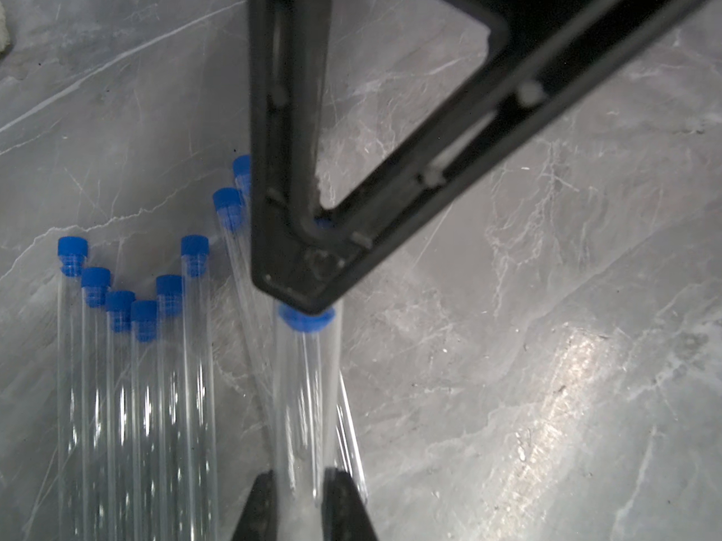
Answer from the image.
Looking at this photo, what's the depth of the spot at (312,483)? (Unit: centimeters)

8.0 cm from the camera.

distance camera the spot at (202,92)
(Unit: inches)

Roughly 9.3 in.

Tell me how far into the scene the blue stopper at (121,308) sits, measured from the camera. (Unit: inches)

Its depth is about 7.7 in.

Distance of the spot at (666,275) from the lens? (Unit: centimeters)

Roughly 20.5 cm.

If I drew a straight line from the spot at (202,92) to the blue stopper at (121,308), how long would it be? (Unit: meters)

Roughly 0.139 m.

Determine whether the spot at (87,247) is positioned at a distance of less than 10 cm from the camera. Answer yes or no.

No.

